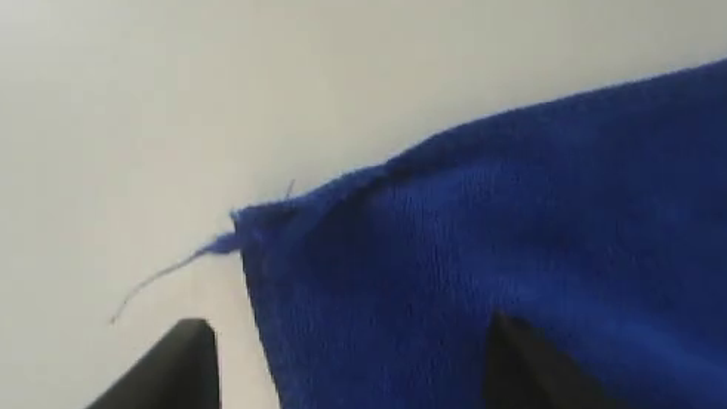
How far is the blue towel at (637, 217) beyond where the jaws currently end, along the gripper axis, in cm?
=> 7.1
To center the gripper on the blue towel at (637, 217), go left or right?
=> right
